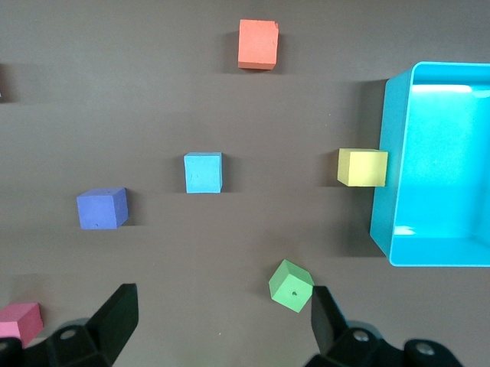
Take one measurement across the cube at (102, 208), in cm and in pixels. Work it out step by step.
Real span ~ 8.3 cm
Edges: (78, 211), (127, 206)
Span in pixels = sqrt((127 - 78)**2 + (211 - 206)**2) = 49 px
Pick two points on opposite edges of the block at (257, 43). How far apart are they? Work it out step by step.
Real span ~ 5.7 cm
Edges: (239, 43), (276, 45)
Span in pixels = sqrt((276 - 239)**2 + (45 - 43)**2) = 37 px
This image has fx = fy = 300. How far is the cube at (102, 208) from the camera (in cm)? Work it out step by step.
Distance from the camera = focal length * real span / span in pixels = 300 * 8.3 / 49 = 50.8 cm
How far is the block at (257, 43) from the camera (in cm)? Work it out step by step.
Distance from the camera = focal length * real span / span in pixels = 300 * 5.7 / 37 = 46.2 cm
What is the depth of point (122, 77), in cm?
51.3
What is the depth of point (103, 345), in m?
0.12
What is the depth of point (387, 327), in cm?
63.3
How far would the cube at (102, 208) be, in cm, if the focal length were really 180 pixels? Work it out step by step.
Distance from the camera = focal length * real span / span in pixels = 180 * 8.3 / 49 = 30.5 cm
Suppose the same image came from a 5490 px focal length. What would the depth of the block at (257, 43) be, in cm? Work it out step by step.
Distance from the camera = focal length * real span / span in pixels = 5490 * 5.7 / 37 = 845.8 cm
